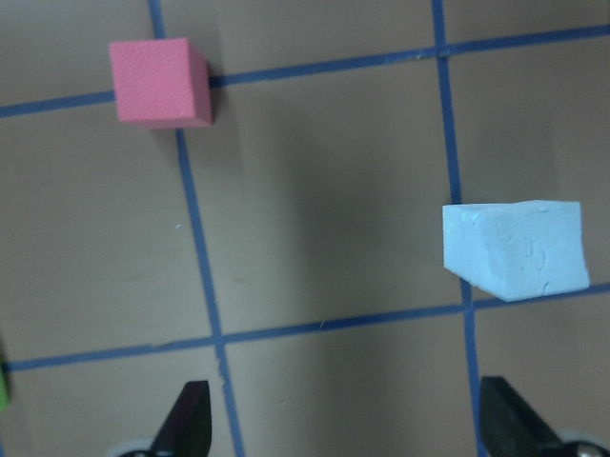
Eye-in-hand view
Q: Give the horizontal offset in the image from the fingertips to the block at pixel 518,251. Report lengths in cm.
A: right: 13.0 centimetres
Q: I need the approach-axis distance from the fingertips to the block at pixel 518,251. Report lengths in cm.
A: 14.6 centimetres
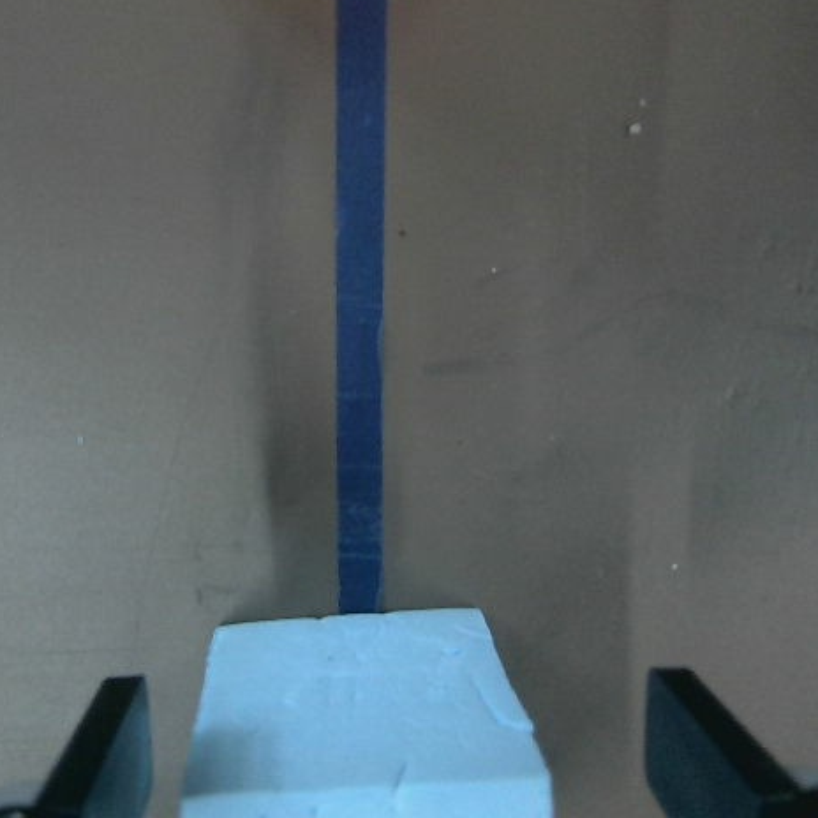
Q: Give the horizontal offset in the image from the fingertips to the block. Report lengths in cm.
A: left: 1.0 centimetres
